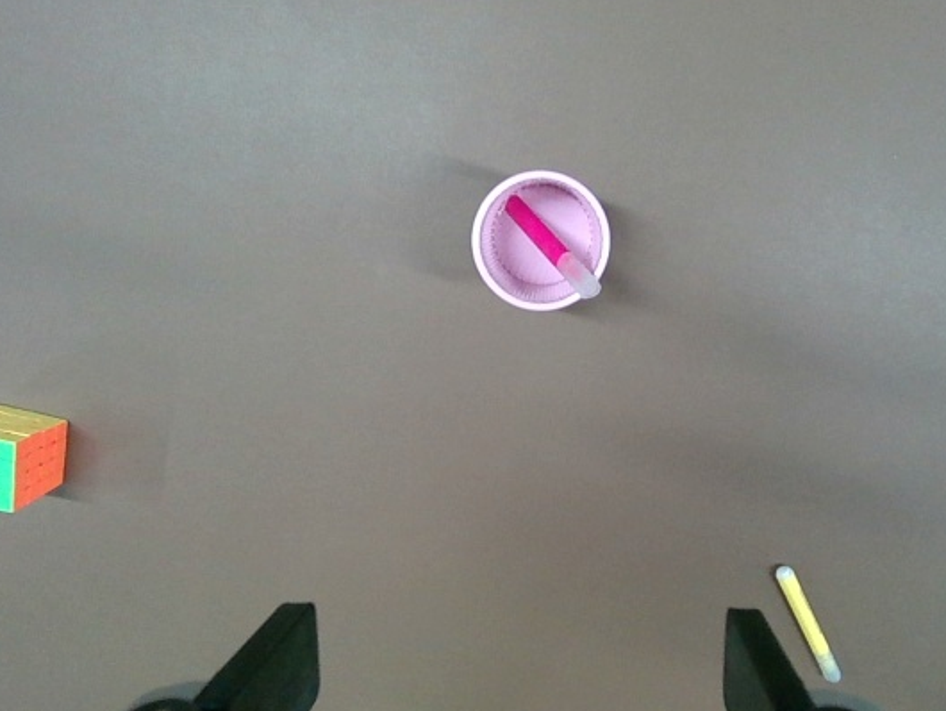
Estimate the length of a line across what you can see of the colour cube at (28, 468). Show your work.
True size: about 7.6 cm
Edges: (28, 411), (28, 504)
Apparent size = 504 - 411 = 93 px
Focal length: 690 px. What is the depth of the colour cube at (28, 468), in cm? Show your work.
Distance from the camera = focal length * true size / apparent size = 690 * 7.6 / 93 = 56.4 cm
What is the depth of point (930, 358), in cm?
58.1
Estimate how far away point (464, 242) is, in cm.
54.7
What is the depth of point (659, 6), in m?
0.51
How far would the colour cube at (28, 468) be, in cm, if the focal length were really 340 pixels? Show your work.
Distance from the camera = focal length * true size / apparent size = 340 * 7.6 / 93 = 27.8 cm
